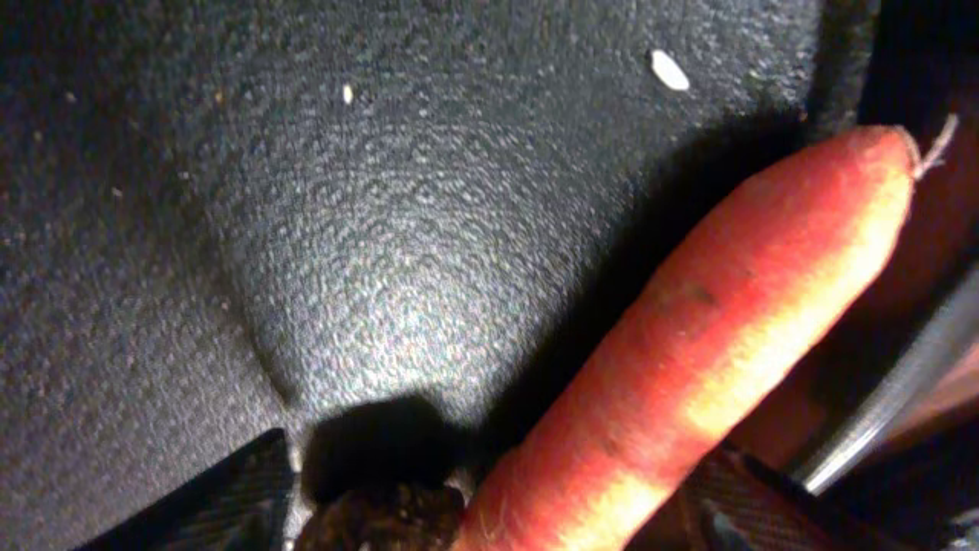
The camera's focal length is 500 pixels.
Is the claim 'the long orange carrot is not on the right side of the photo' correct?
no

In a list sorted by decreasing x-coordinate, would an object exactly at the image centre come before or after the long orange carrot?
after

